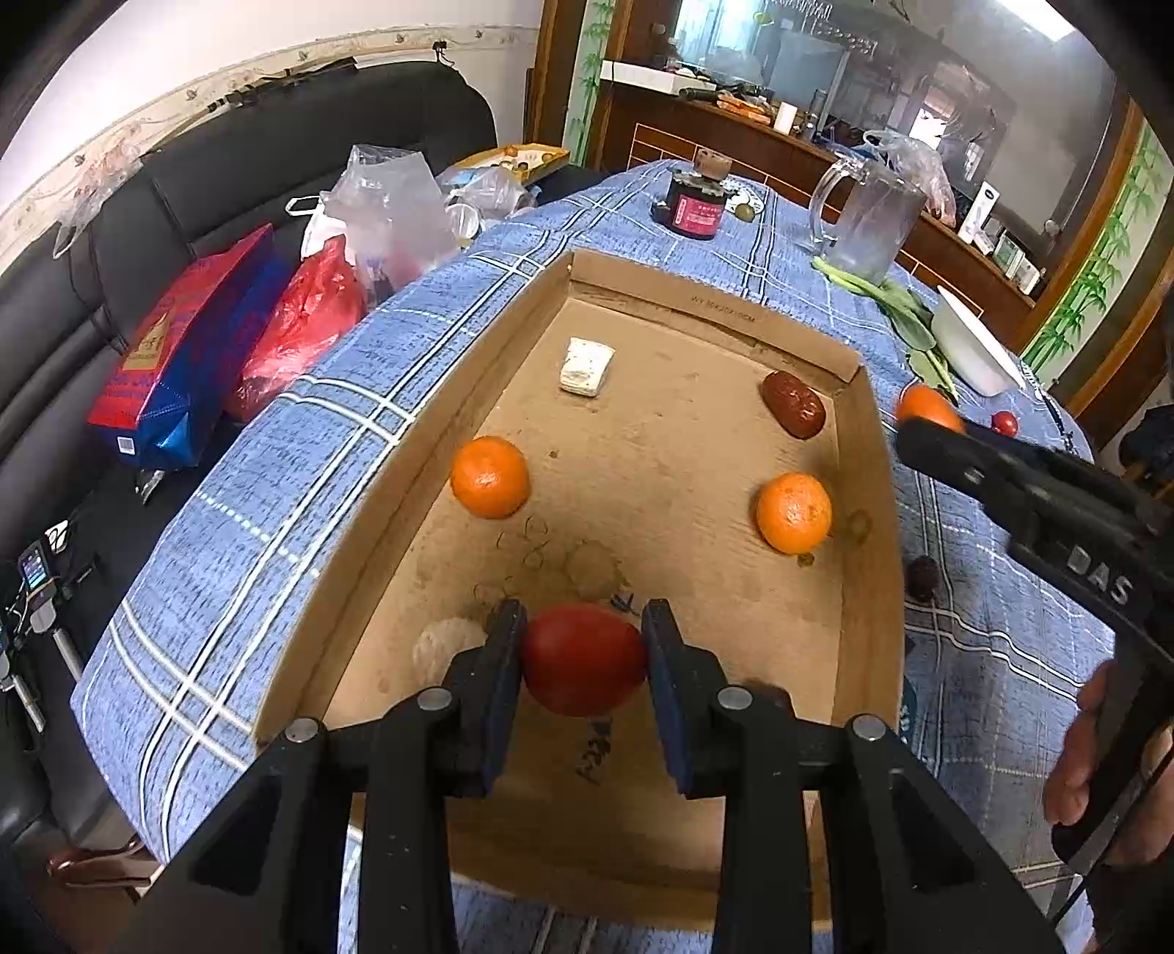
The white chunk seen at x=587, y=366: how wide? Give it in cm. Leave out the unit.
2.1

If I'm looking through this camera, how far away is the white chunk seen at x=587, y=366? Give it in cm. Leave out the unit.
20.6

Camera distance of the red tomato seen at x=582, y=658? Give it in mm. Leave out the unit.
97

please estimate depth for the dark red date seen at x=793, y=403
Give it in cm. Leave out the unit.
22.8

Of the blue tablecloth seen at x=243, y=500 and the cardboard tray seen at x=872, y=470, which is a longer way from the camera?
cardboard tray

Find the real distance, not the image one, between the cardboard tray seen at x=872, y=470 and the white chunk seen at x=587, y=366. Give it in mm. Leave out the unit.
160

